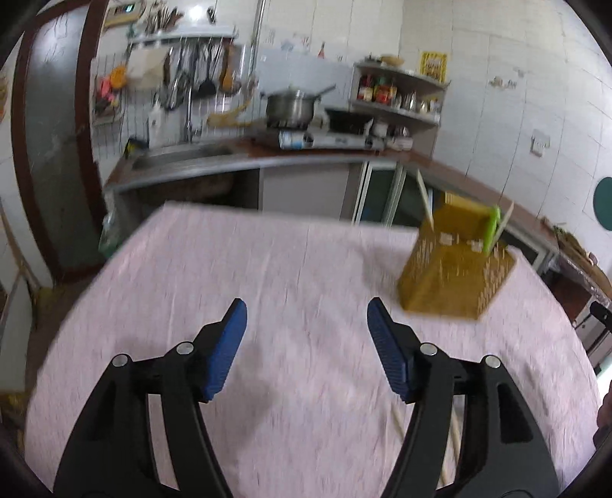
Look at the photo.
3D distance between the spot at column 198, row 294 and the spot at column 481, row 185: 169.9 centimeters
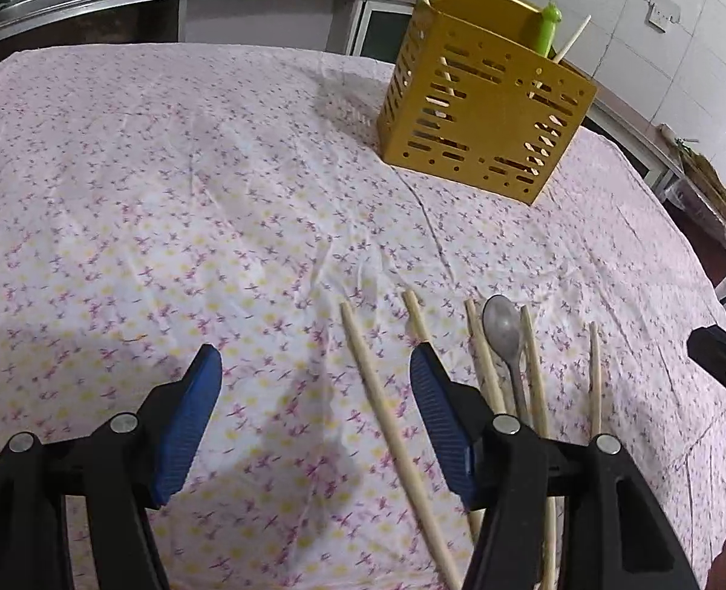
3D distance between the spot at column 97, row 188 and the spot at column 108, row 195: 1.2 centimeters
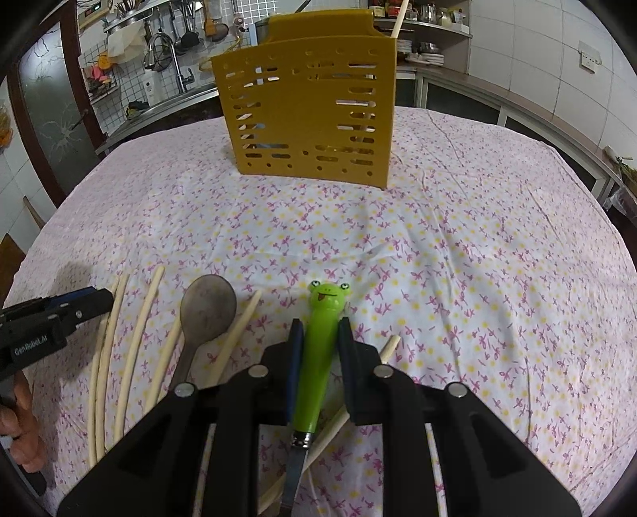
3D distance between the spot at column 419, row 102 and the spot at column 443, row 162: 117.2 centimeters
